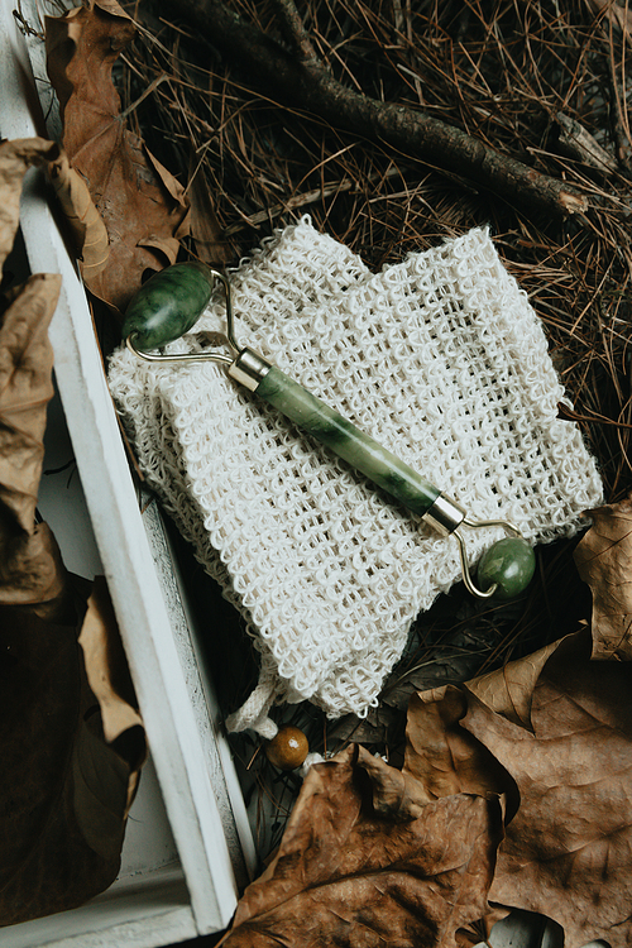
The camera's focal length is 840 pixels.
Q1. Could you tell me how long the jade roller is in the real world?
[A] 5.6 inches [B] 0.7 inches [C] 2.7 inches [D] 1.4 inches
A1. [A]

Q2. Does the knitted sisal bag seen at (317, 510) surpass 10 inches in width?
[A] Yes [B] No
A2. [B]

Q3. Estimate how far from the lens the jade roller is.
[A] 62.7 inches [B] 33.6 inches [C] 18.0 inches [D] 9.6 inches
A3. [D]

